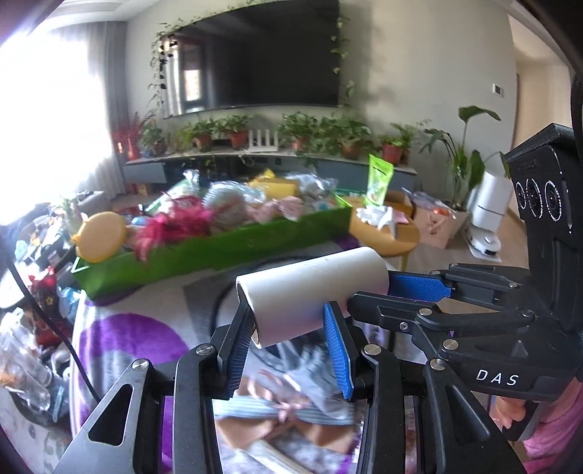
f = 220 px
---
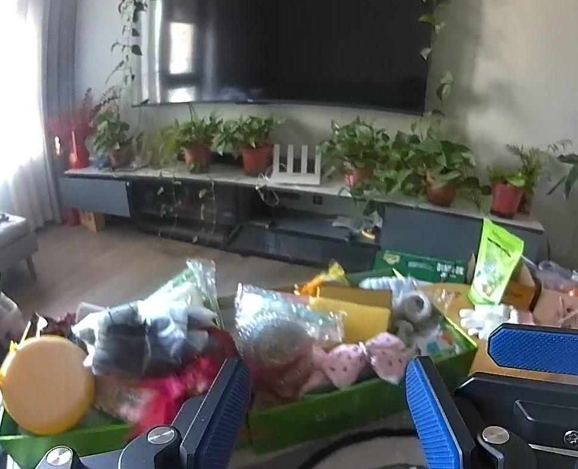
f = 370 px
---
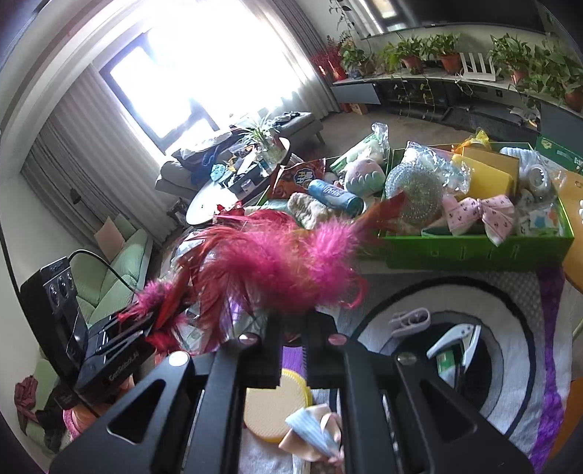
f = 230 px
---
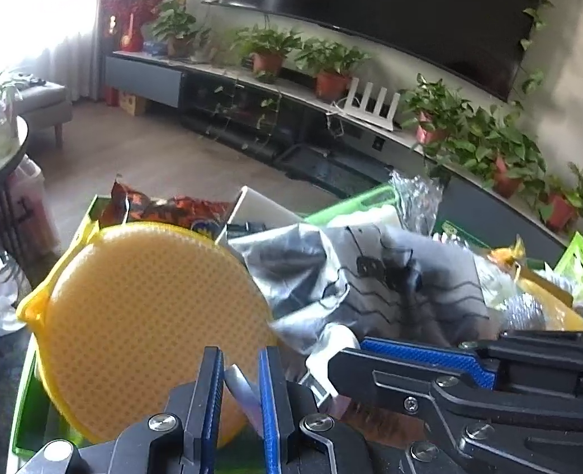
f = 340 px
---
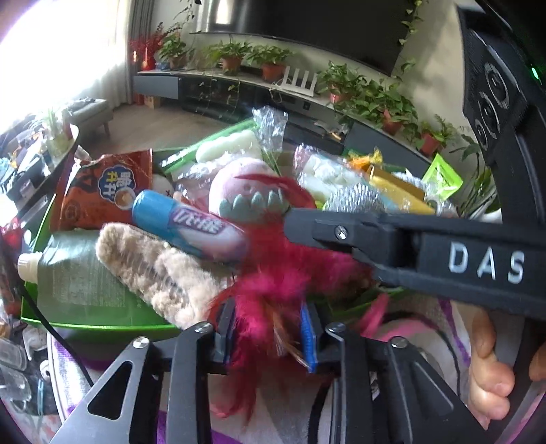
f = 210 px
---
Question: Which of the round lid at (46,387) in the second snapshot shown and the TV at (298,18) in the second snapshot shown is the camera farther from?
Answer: the TV

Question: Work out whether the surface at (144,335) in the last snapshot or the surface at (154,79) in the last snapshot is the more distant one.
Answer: the surface at (154,79) in the last snapshot

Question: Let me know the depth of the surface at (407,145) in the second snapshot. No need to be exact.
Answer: ~1383 millimetres

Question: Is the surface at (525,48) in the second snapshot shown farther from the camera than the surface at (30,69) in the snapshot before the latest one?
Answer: no

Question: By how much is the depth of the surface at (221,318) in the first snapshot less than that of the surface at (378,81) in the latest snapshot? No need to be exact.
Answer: 669 millimetres

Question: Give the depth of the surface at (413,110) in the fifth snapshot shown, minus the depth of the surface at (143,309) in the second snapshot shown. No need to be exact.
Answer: 477 millimetres

